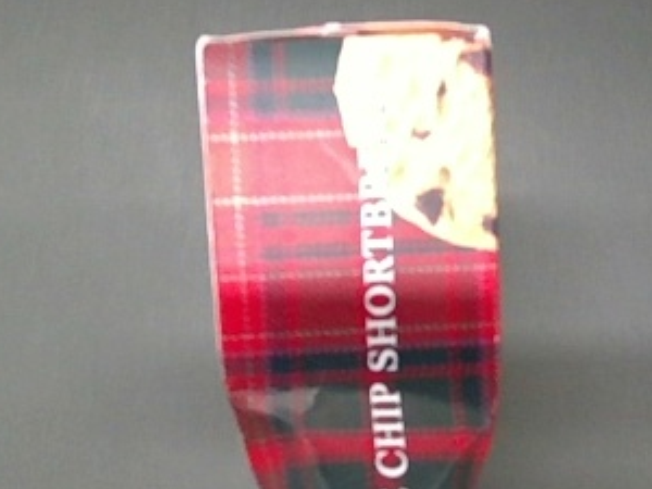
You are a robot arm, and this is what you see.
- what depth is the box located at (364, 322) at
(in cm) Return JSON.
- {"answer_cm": 10.6}
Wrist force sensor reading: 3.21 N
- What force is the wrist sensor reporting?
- 3.21 N
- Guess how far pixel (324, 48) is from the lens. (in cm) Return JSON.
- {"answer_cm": 10.8}
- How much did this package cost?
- Can't tell from the photo.
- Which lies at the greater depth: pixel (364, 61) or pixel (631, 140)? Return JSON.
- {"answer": "pixel (631, 140)"}
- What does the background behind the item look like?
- It is a plain grey surface.
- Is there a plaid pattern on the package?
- Yes, the package has a plaid pattern.
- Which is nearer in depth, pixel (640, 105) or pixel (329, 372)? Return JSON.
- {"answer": "pixel (329, 372)"}
